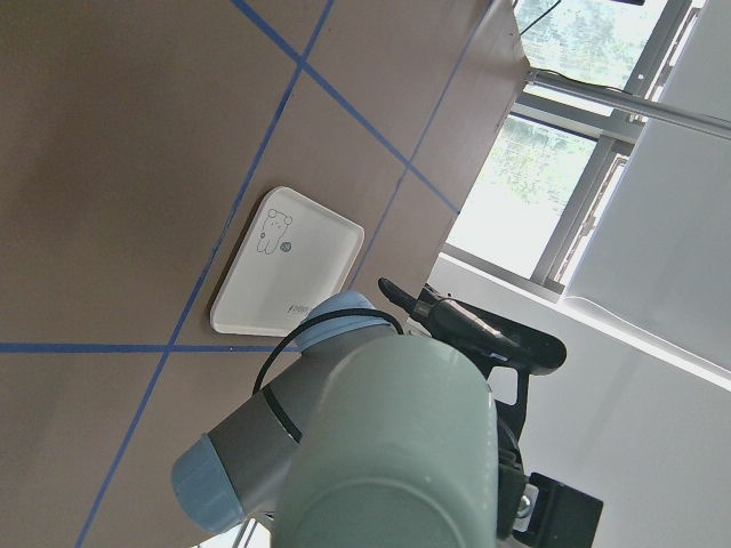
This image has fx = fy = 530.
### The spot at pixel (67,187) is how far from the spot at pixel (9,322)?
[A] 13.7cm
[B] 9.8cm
[A]

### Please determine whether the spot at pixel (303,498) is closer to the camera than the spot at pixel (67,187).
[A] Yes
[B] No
[A]

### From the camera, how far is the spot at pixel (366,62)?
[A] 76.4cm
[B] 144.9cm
[A]

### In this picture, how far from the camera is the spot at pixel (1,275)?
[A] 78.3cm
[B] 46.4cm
[B]

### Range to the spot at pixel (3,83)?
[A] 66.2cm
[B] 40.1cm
[B]

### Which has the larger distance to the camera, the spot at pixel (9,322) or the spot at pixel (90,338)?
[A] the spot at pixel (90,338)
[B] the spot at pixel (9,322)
[A]

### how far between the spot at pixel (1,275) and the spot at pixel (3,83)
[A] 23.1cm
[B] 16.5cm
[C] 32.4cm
[B]

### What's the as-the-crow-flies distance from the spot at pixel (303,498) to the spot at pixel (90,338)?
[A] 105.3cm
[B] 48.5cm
[B]

